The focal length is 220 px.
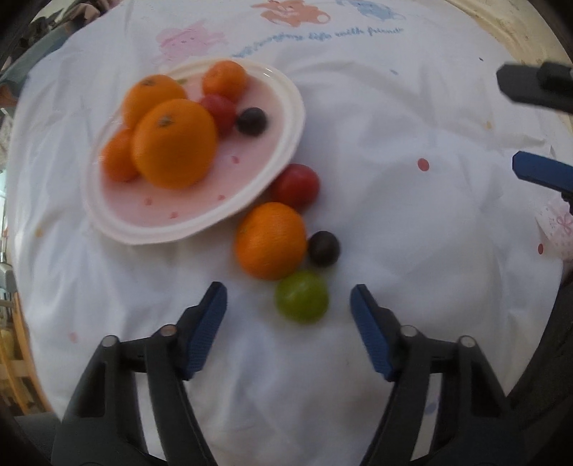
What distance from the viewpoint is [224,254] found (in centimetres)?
13.5

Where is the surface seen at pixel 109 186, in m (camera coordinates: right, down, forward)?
(-0.149, -0.036, 0.138)

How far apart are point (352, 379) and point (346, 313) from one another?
4.2cm

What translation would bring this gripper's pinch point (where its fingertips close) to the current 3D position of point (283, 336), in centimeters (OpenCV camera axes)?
(-0.2, 2.7, -1.2)

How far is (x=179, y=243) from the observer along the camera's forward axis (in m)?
0.136

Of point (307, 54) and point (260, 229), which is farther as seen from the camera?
point (307, 54)

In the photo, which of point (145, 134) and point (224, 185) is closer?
point (145, 134)

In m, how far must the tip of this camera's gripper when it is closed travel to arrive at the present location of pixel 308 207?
0.053

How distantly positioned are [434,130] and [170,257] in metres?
0.246

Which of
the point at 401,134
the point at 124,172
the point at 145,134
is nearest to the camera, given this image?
the point at 145,134

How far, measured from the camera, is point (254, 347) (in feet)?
0.381

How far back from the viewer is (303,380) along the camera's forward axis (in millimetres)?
107

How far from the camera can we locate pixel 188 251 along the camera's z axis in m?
0.135

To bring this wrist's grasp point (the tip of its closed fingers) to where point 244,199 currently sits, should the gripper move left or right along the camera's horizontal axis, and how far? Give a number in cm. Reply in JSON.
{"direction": "left", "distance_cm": 2.3}

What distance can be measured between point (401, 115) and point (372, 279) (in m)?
0.147

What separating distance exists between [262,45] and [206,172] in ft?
0.601

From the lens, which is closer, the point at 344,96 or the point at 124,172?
the point at 124,172

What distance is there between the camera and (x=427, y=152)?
0.148m

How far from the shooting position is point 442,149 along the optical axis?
151 mm

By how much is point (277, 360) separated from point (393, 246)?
0.329ft

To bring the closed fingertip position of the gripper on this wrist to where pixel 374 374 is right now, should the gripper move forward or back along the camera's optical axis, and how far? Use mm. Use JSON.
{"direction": "back", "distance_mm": 26}

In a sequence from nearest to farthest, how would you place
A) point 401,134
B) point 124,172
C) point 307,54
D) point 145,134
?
point 145,134
point 124,172
point 401,134
point 307,54

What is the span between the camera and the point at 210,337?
0.288ft

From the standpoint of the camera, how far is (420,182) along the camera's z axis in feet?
0.458

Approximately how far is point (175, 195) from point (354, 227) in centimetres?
12.8

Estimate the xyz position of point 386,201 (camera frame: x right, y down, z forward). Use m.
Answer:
(0.067, -0.019, 0.139)

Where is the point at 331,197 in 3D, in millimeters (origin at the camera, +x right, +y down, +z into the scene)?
(29, -21, 143)
